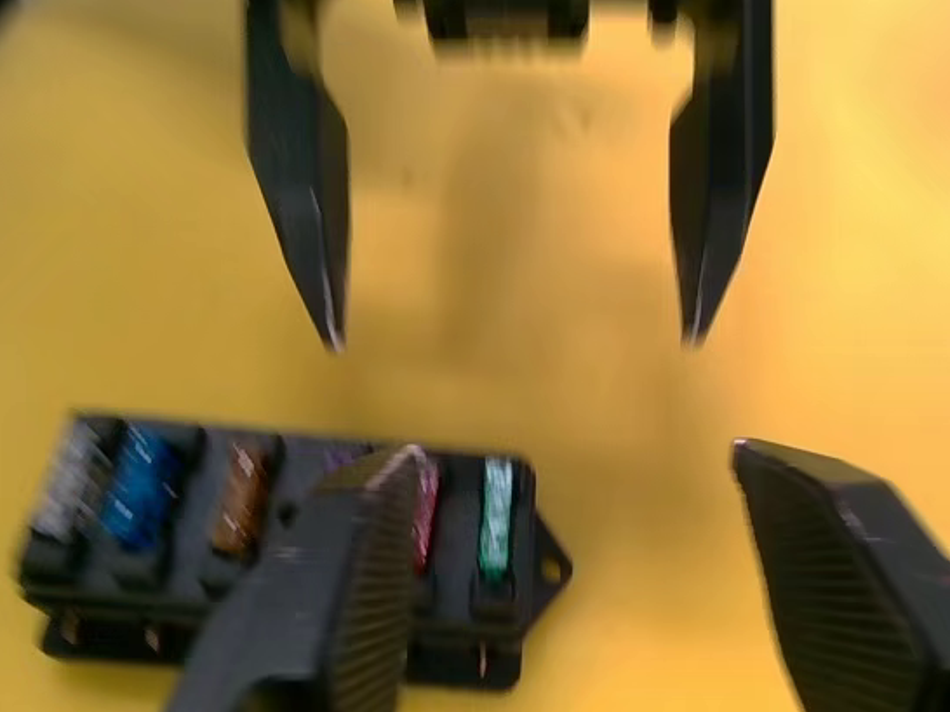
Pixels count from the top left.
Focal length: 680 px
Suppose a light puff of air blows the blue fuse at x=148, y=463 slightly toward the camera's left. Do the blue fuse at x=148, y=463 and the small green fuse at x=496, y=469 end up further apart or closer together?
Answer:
further apart
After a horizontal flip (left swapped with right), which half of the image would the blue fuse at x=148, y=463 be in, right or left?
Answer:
right
